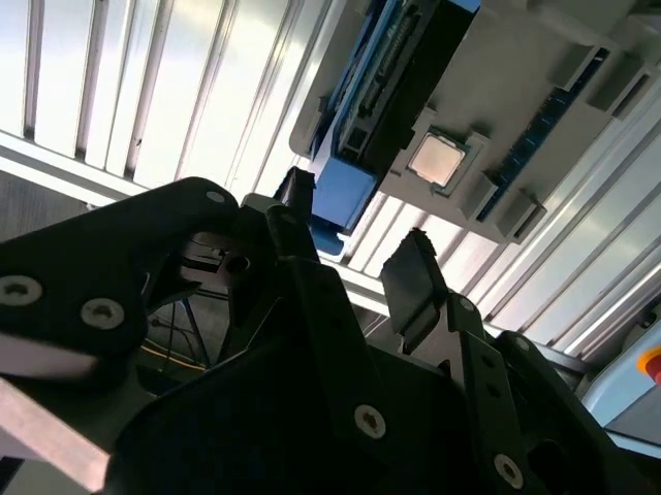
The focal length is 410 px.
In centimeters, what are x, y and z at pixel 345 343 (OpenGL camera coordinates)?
(0.3, -1.9, -7.7)

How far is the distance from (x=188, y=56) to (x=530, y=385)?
0.295 metres

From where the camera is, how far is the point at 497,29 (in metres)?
0.267

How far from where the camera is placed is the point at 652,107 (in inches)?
11.80

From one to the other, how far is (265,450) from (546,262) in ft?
1.235

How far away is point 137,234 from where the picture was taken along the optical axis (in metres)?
0.081

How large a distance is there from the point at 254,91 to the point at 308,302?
10.19 inches

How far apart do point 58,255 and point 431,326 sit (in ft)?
0.310

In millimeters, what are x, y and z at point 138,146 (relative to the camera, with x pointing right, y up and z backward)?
(-155, 81, -332)

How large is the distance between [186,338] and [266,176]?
4.437 ft

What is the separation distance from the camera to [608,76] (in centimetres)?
27.8

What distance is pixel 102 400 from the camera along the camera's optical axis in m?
0.061

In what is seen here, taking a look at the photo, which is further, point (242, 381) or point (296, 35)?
point (296, 35)

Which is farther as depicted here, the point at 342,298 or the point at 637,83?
the point at 637,83

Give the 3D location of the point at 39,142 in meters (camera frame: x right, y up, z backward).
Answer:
(-0.233, 0.083, -0.326)

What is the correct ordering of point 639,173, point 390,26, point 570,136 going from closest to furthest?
point 390,26 → point 570,136 → point 639,173

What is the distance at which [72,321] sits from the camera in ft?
0.197

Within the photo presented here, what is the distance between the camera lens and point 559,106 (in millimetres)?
275

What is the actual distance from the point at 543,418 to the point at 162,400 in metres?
0.087

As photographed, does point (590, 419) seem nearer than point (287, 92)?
Yes

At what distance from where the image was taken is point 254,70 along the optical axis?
0.967 feet

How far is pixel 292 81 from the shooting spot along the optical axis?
29.8cm

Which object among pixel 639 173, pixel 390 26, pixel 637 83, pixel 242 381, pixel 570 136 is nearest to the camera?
pixel 242 381
